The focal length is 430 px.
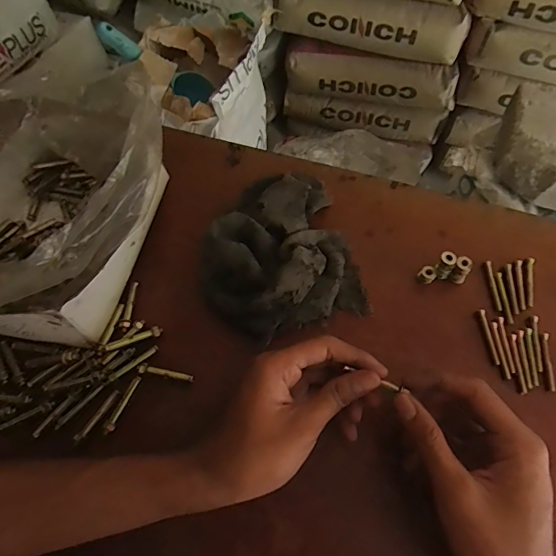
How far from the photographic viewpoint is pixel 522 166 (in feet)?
2.11

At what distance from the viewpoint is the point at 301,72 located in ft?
3.19

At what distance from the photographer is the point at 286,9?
881 mm

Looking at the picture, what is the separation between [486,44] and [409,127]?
252 mm

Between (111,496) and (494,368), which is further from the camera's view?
(494,368)

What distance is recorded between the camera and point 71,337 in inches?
13.84

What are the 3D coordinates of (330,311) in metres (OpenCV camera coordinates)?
(0.046, 0.028, 0.376)

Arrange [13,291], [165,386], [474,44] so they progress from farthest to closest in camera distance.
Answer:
[474,44], [165,386], [13,291]

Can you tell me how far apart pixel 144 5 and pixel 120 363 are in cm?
94.2

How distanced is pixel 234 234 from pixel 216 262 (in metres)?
0.03

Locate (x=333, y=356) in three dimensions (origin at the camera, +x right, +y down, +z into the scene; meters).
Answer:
(0.040, 0.055, 0.306)

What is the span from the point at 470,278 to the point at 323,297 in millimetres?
138

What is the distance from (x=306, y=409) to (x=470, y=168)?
0.58m

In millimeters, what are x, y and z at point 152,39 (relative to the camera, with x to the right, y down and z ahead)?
(-199, -382, 667)

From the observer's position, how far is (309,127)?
3.710ft

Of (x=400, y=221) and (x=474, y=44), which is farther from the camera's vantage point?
(x=474, y=44)

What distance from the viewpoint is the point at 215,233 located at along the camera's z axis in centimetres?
36.5

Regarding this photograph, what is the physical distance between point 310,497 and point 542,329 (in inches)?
9.47

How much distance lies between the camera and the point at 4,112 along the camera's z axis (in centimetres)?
35.5

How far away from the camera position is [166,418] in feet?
1.14

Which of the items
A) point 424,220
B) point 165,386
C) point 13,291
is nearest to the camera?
point 13,291

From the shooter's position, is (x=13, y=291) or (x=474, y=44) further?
(x=474, y=44)

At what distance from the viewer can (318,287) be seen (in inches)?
14.90
